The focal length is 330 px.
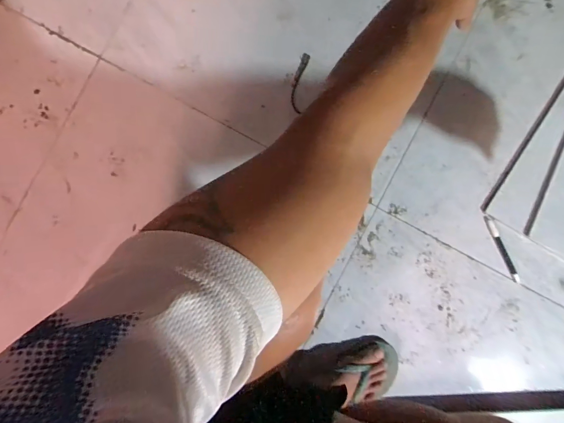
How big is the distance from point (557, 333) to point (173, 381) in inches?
29.75

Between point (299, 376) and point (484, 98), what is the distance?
0.614m

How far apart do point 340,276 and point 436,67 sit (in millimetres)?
444

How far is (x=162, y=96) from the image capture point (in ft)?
2.100

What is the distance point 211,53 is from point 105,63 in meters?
0.196

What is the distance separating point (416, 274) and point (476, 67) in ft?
1.391

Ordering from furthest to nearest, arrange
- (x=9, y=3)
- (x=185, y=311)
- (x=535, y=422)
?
1. (x=9, y=3)
2. (x=535, y=422)
3. (x=185, y=311)

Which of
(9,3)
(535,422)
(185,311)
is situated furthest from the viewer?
(9,3)

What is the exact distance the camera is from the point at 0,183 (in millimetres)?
625

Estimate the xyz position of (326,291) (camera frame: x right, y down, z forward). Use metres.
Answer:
(0.086, 0.155, 0.632)

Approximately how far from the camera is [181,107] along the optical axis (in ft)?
2.118

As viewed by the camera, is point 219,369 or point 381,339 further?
point 381,339

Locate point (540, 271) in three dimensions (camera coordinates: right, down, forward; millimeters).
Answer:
(505, 117, 622)

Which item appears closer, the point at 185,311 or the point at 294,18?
the point at 185,311

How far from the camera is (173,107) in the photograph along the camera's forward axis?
2.113ft

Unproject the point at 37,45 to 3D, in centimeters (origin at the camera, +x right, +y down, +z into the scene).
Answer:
(-44.6, -30.4, 62.3)

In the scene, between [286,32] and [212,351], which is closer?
[212,351]

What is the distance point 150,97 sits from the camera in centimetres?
63.7

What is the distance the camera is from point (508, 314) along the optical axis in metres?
0.611

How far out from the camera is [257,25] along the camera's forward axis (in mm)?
633

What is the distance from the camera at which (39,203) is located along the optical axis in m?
0.620

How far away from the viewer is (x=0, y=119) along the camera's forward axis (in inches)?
24.59

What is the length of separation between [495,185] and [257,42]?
541 millimetres
